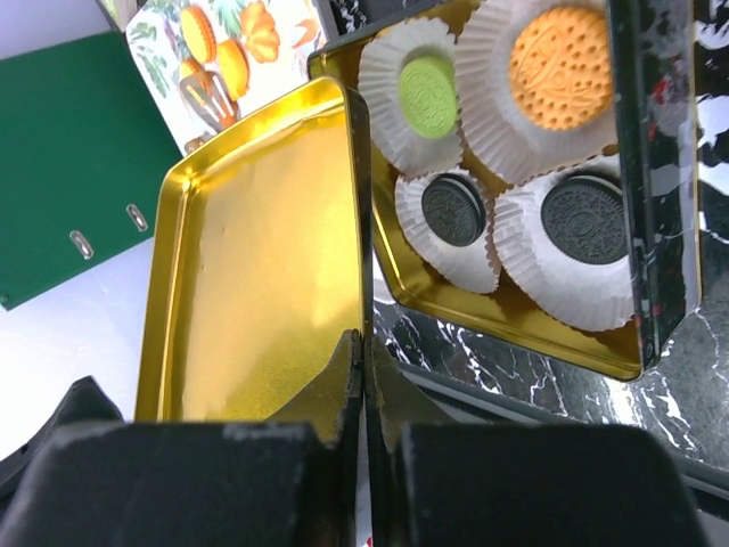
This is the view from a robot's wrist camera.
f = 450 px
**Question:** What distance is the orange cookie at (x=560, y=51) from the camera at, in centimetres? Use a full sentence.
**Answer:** Looking through the camera, the orange cookie at (x=560, y=51) is about 17.6 centimetres away.

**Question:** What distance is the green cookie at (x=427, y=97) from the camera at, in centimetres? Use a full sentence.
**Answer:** Looking through the camera, the green cookie at (x=427, y=97) is about 24.8 centimetres away.

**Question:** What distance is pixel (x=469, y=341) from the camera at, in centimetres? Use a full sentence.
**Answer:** Looking through the camera, pixel (x=469, y=341) is about 37.4 centimetres away.

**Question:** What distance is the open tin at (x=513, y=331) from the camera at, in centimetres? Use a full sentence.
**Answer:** Looking through the camera, the open tin at (x=513, y=331) is about 24.8 centimetres away.

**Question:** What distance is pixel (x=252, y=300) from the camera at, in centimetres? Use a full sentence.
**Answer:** Looking through the camera, pixel (x=252, y=300) is about 21.7 centimetres away.

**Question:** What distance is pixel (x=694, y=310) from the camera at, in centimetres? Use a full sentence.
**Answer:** Looking through the camera, pixel (x=694, y=310) is about 20.8 centimetres away.

